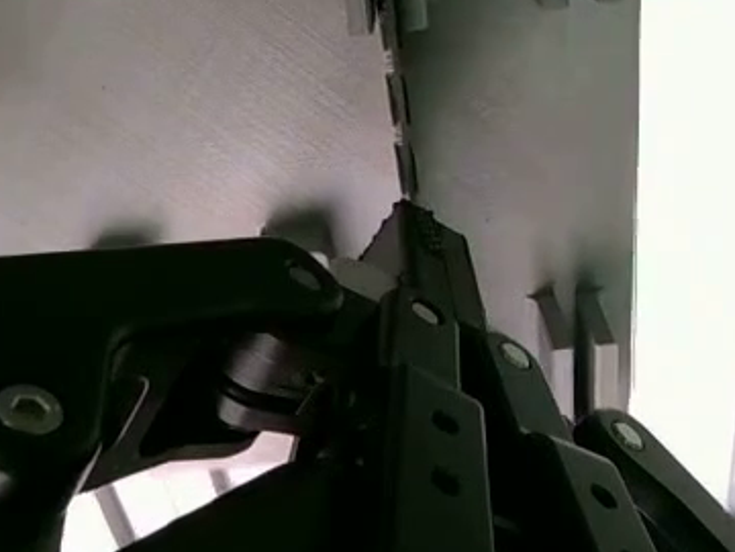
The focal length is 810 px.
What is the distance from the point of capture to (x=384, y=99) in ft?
0.598

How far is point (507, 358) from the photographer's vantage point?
0.127 m

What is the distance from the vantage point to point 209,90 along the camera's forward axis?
18.2 centimetres

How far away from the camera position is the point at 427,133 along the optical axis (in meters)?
0.186

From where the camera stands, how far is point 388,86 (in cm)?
17.8

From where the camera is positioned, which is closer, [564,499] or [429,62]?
[564,499]

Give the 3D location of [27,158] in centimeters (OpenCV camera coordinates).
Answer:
(-8.0, -2.8, 19.1)

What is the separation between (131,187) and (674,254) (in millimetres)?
135

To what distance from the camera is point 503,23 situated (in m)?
0.174

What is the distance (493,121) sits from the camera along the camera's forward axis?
0.605ft

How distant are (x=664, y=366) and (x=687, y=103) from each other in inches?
2.90

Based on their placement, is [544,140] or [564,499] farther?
[544,140]

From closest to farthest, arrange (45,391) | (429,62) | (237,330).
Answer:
(45,391) < (237,330) < (429,62)

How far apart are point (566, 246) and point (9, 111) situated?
0.135 metres

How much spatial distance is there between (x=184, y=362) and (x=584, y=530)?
0.053m

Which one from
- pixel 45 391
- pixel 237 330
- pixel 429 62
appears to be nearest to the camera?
pixel 45 391

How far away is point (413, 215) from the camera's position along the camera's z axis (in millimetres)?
159

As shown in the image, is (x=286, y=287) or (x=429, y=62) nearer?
(x=286, y=287)

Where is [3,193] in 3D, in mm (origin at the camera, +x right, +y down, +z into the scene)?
(-89, -20, 196)

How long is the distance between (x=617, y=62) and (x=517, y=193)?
36 millimetres

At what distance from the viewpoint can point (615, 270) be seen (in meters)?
0.202

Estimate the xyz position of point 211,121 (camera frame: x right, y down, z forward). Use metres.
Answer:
(-0.036, -0.035, 0.186)
